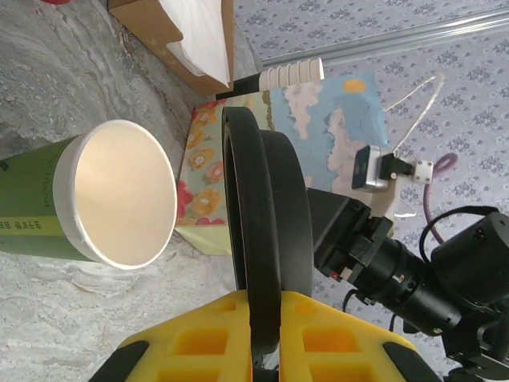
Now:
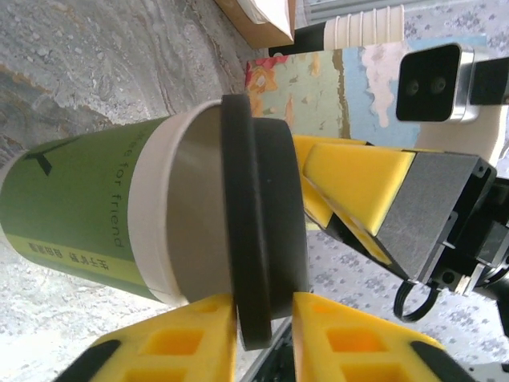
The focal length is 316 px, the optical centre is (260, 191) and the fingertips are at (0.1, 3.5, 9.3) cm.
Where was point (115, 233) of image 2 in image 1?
[44, 198]
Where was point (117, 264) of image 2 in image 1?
[46, 221]
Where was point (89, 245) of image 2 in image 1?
[27, 213]
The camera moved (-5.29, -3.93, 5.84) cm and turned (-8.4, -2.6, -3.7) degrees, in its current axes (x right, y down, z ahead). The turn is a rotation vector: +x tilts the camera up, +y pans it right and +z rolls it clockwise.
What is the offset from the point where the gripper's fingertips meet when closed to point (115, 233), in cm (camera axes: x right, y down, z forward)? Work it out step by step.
Same point in image 1: (44, 198)
Lens distortion: small
Without the rotation = (44, 198) rotated by (8.4, 2.6, 3.7) degrees = (64, 139)
Shift in y = 139 - 233 = -94 px
Pixels from centre = 139 - 191 = -52 px
Depth = (focal length · move down - pixels from centre · move ahead) / shift = (316 · (-3.93) - (-52) · 5.84) / (-94) = (-1241.88 - (-303.68)) / (-94) = -938.2 / (-94) = 10.0 cm
Right of the camera = (x - centre x) · depth / focal length = (115 - 260) · 10.0 / 316 = -4.6 cm
Down from the camera = (y - centre y) · depth / focal length = (233 - 191) · 10.0 / 316 = 1.3 cm
Offset = (right, down, depth) - fingertips = (-4.6, 1.3, 10.0) - (0.1, 3.5, 9.3) = (-4.7, -2.2, 0.7) cm
Between the fingers? maybe
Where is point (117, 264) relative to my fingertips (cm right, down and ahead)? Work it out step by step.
Same point in image 1: (46, 221)
Lens distortion: small
Without the rotation = (46, 221) rotated by (8.4, 2.6, 3.7) degrees = (66, 161)
Shift in y = 161 - 264 = -103 px
Pixels from centre = 161 - 191 = -30 px
Depth = (focal length · move down - pixels from centre · move ahead) / shift = (316 · (-3.93) - (-30) · 5.84) / (-103) = (-1241.88 - (-175.2)) / (-103) = -1066.68 / (-103) = 10.4 cm
Right of the camera = (x - centre x) · depth / focal length = (117 - 260) · 10.4 / 316 = -4.7 cm
Down from the camera = (y - centre y) · depth / focal length = (264 - 191) · 10.4 / 316 = 2.4 cm
Offset = (right, down, depth) - fingertips = (-4.7, 2.4, 10.4) - (0.1, 3.5, 9.3) = (-4.8, -1.1, 1.1) cm
Between the fingers? maybe
